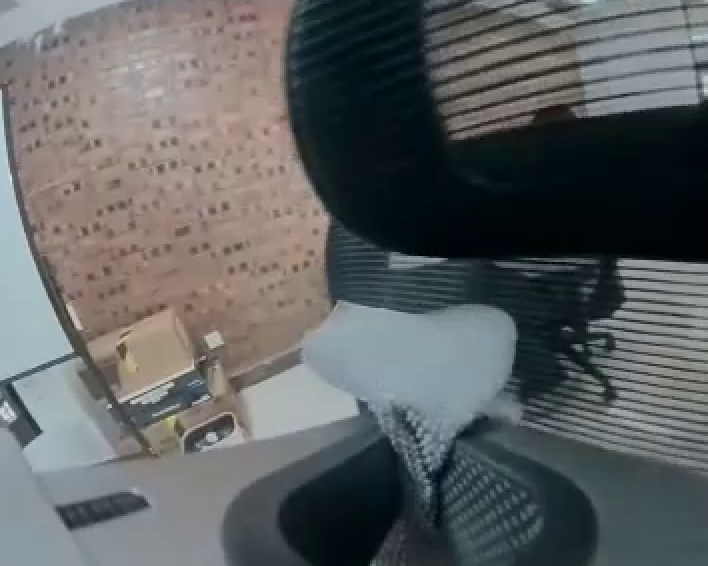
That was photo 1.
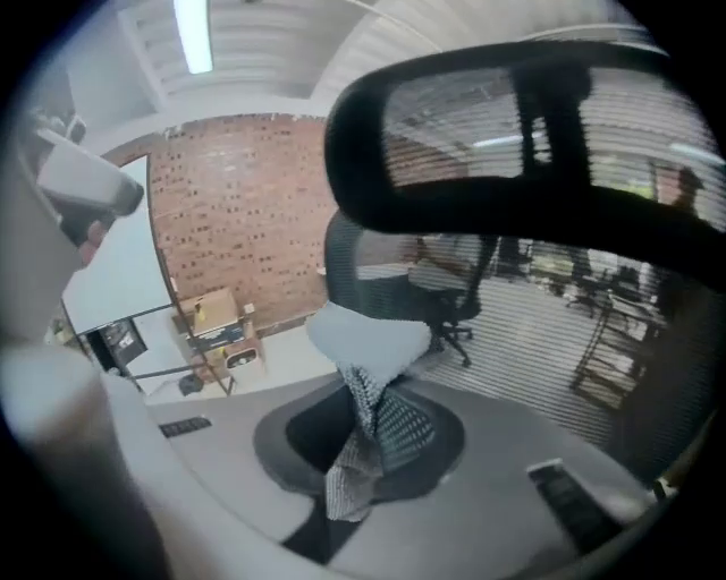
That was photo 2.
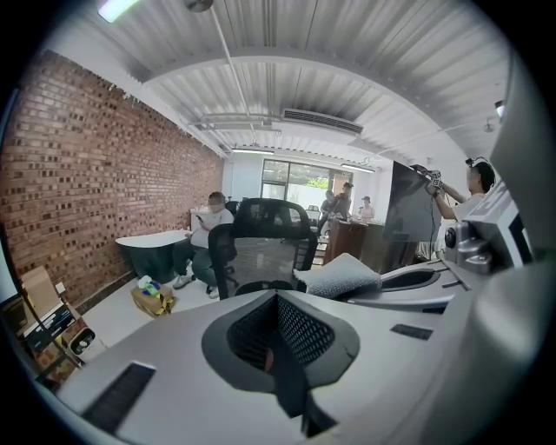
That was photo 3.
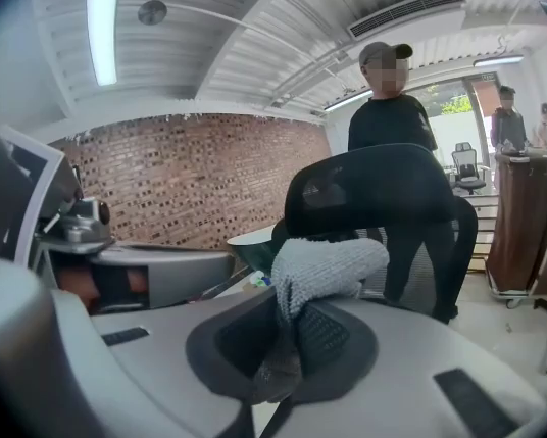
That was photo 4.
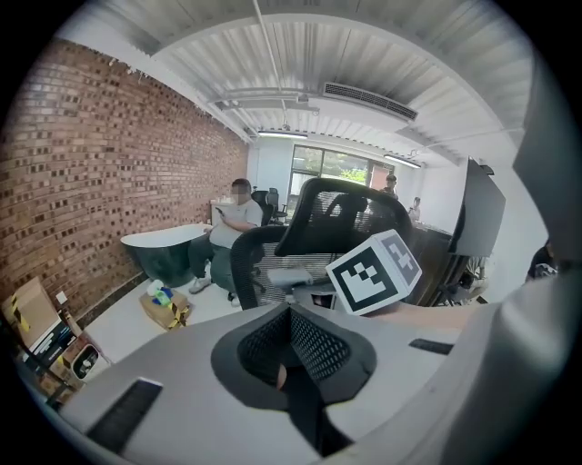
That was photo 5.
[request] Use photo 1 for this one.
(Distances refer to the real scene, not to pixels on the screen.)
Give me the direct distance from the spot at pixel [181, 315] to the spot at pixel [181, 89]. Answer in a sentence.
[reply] The distance of the spot at pixel [181, 315] from the spot at pixel [181, 89] is about 1.21 meters.
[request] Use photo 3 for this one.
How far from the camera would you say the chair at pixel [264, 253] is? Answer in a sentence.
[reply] From the lens, the chair at pixel [264, 253] is about 0.52 meters away.
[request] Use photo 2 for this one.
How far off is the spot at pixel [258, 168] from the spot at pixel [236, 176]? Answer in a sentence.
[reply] The direct distance between the spot at pixel [236, 176] and the spot at pixel [258, 168] works out to 0.22 meters.
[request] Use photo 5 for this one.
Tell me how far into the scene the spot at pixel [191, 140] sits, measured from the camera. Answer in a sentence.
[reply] The scene depth at the spot at pixel [191, 140] is 1.51 meters.
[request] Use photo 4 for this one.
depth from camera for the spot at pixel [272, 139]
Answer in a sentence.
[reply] From the lens, the spot at pixel [272, 139] is about 2.50 meters away.
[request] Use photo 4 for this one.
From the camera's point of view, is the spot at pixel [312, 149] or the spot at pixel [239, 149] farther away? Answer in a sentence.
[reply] Of the spot at pixel [239, 149] and the spot at pixel [312, 149], the more distant from the viewpoint is the spot at pixel [312, 149].
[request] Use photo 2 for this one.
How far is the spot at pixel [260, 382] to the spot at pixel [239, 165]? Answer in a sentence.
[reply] A string stretched from the spot at pixel [260, 382] to the spot at pixel [239, 165] would measure 1.94 meters.
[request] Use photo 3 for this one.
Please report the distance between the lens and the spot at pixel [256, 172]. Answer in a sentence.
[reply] The camera is separated from the spot at pixel [256, 172] by 3.64 meters.
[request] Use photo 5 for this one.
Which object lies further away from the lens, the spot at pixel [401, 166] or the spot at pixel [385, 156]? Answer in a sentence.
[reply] When the spot at pixel [401, 166] and the spot at pixel [385, 156] are compared by camera distance, the farther is the spot at pixel [401, 166].
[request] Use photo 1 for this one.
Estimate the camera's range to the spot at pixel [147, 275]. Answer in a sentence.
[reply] The distance between the camera and the spot at pixel [147, 275] comes out to 1.55 meters.
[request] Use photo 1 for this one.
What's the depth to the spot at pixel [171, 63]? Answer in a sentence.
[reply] The distance from the camera to the spot at pixel [171, 63] is 1.31 meters.
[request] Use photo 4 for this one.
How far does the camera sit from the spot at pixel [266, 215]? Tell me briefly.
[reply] The depth of the spot at pixel [266, 215] is 2.45 meters.
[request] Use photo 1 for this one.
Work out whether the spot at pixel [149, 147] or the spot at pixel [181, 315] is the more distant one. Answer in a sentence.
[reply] Of the spot at pixel [149, 147] and the spot at pixel [181, 315], the one farther from the camera is the spot at pixel [181, 315].
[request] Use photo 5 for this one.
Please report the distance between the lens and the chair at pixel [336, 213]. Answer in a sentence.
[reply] In camera coordinates, the chair at pixel [336, 213] has a depth of 0.25 meters.
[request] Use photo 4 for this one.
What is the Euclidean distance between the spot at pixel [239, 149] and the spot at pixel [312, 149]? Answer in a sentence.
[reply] The segment joining the spot at pixel [239, 149] and the spot at pixel [312, 149] has a length of 1.88 meters.
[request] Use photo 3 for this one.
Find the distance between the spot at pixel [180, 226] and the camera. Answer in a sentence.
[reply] The z-distance from the camera to the spot at pixel [180, 226] is 2.15 meters.
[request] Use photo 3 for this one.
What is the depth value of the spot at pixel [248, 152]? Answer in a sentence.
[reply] The scene depth at the spot at pixel [248, 152] is 3.09 meters.
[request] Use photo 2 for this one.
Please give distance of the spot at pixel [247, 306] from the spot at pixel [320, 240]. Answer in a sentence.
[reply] Between the spot at pixel [247, 306] and the spot at pixel [320, 240], the distance is 1.03 meters.
